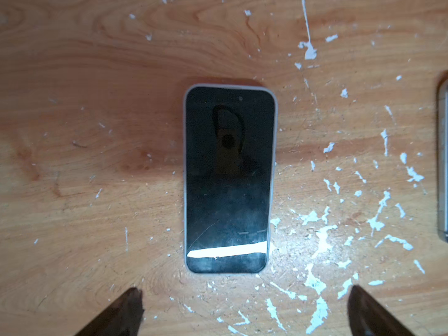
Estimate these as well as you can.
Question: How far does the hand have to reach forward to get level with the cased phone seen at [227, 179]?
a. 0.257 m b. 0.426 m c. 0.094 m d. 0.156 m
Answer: c.

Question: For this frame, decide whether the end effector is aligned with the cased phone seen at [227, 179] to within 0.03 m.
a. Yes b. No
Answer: a.

